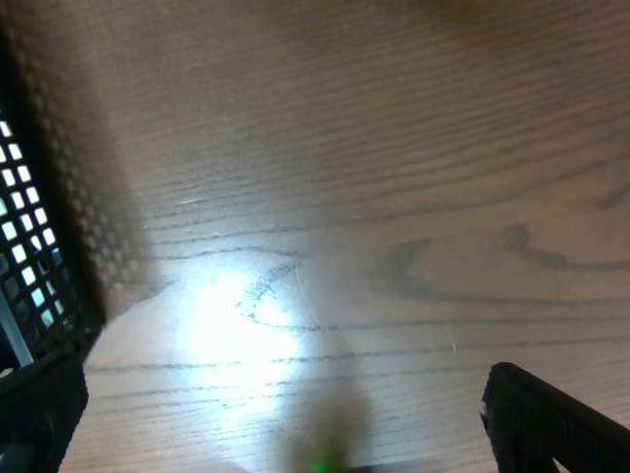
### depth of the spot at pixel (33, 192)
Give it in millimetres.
222 mm

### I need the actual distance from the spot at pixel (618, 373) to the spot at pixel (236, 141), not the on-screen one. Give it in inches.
11 in

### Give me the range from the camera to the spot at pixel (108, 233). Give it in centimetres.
25 cm

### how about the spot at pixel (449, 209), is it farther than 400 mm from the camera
No

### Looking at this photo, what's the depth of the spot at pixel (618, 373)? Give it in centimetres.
29 cm

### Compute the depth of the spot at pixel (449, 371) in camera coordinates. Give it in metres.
0.29 m

